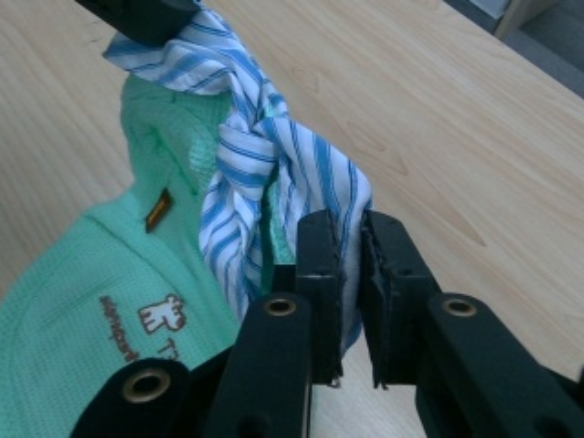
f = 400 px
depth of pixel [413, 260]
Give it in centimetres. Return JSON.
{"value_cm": 7.7}
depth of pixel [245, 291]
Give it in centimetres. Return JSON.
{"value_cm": 10.4}
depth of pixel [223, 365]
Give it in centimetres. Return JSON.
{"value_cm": 6.7}
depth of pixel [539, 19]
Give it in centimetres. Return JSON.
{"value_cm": 127.9}
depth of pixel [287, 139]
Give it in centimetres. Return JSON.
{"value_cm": 9.6}
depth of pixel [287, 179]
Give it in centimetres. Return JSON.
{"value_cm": 9.8}
